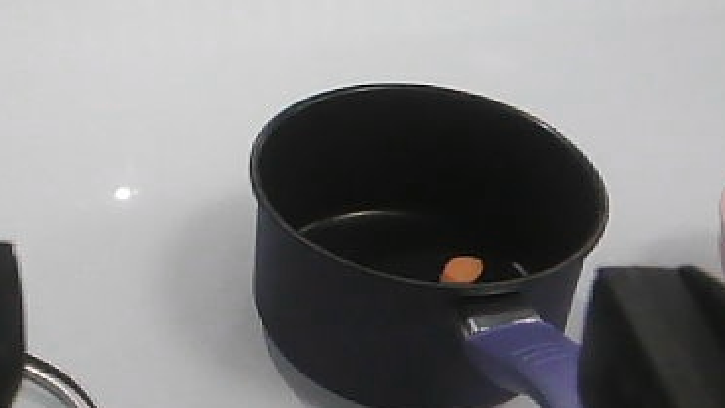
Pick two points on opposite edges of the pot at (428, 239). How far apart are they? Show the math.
True span ~ 14.7 cm
Opposite edges: (260, 316), (570, 299)
Span in pixels = sqrt((570 - 260)**2 + (316 - 299)**2) = 310 px
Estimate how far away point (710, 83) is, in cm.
75.3
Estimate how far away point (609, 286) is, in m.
0.10
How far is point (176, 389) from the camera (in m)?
0.45
